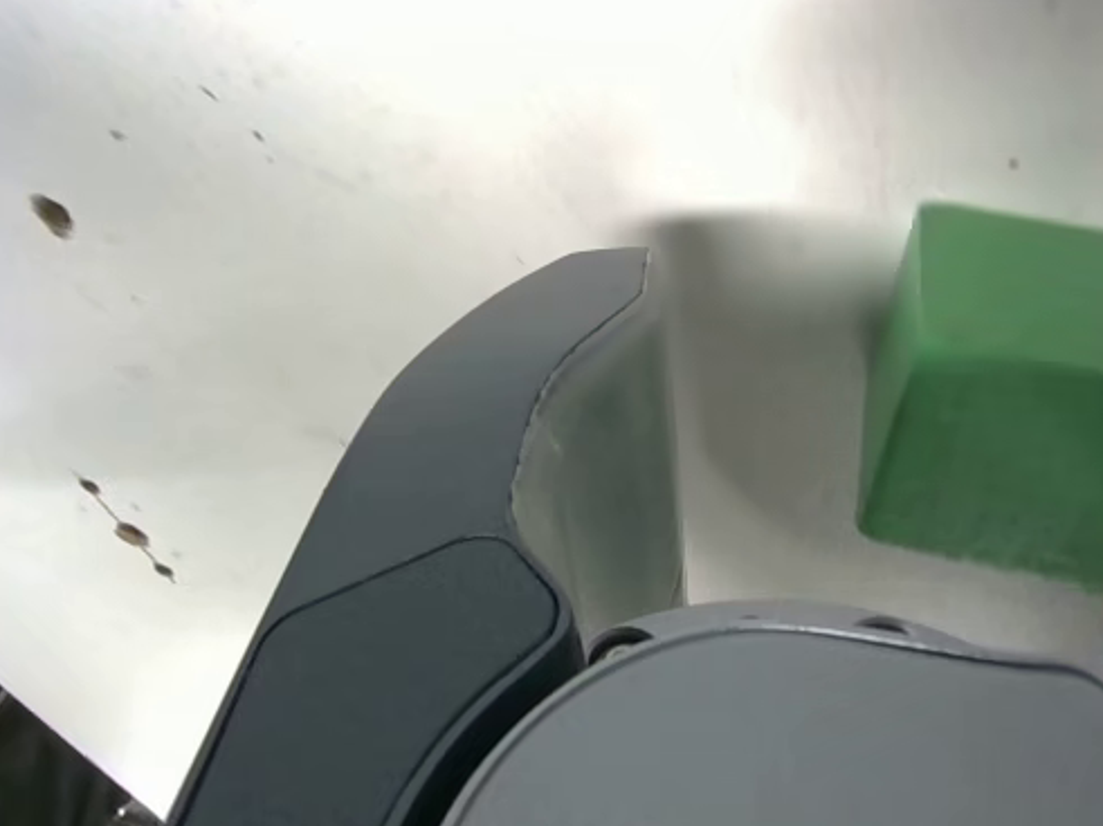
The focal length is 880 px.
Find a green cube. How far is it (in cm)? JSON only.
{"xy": [1041, 387], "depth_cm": 11.2}
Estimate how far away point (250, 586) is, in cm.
27.1
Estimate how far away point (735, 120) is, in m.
0.144
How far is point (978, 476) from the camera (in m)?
0.122
